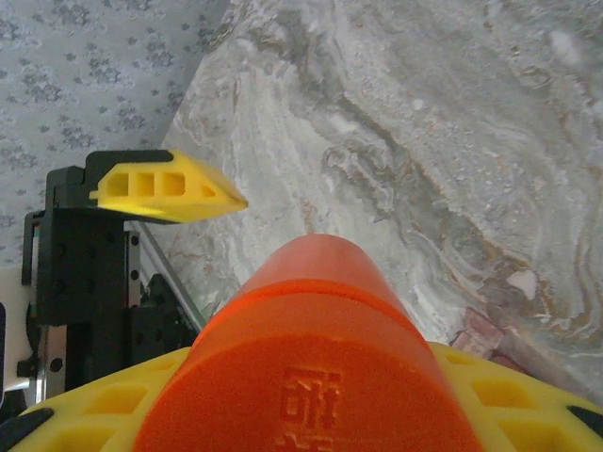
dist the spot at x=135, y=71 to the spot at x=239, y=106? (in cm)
21.5 cm
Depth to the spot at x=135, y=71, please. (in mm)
577 mm
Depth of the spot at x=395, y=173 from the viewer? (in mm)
349 mm
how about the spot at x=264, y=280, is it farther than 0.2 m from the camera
nope
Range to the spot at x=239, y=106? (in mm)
496 mm
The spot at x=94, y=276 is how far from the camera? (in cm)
18.1 cm
